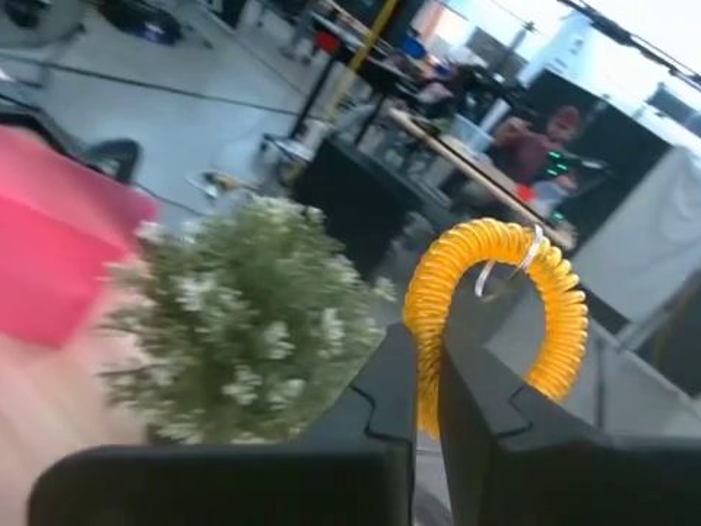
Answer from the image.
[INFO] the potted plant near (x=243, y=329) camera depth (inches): 10.9
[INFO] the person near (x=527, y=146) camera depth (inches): 117.8
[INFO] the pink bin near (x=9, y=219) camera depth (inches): 19.4
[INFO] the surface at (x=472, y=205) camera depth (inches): 134.0
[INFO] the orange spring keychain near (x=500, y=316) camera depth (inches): 105.8
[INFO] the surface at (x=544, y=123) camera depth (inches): 149.9
